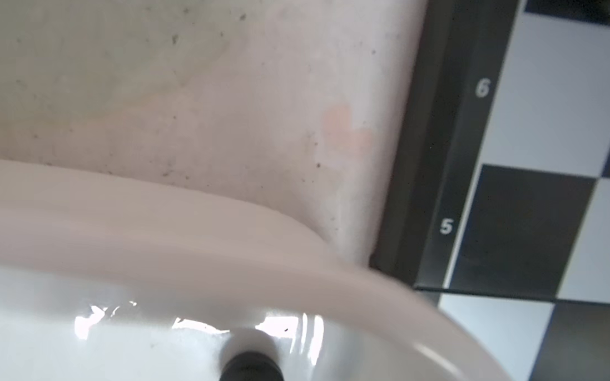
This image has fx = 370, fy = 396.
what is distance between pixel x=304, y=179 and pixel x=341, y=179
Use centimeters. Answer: 1
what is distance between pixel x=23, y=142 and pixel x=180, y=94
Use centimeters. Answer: 4
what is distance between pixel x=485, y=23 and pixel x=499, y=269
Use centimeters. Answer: 6
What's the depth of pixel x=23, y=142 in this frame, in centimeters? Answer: 9
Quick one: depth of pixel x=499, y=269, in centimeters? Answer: 11
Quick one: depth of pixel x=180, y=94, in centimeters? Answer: 9
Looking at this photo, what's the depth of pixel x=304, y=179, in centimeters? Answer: 11
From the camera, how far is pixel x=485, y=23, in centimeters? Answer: 9
